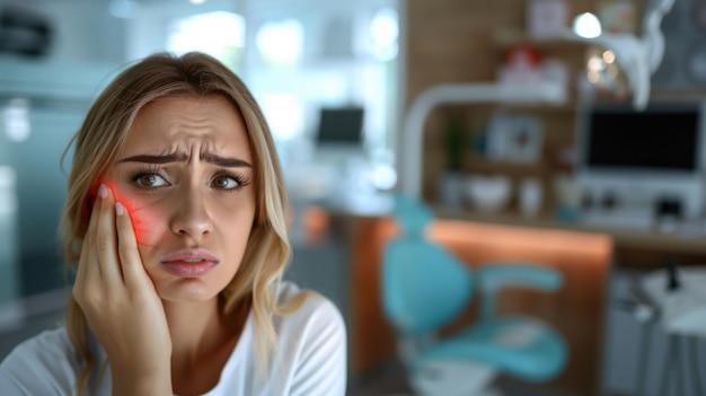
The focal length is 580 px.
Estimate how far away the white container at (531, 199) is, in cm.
304.1
